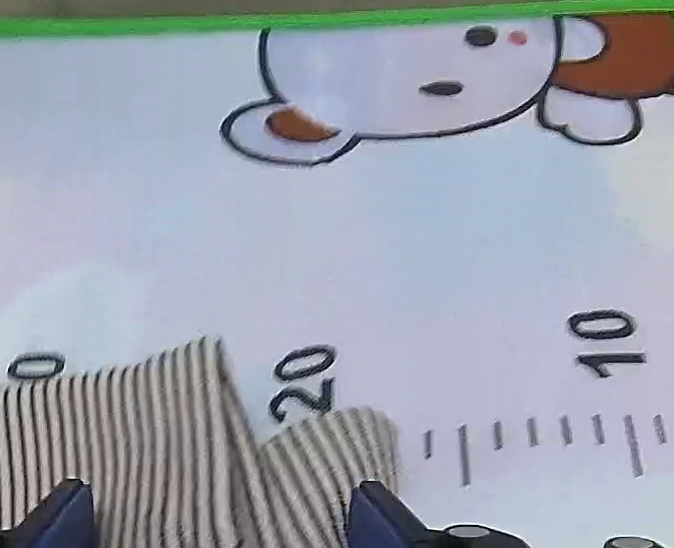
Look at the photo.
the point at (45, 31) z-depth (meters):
0.400
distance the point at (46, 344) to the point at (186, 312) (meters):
0.054
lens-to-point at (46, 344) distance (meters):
0.260
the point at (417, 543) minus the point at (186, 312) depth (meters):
-0.167
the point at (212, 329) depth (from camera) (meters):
0.260
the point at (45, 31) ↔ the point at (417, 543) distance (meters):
0.393
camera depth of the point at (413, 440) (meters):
0.208
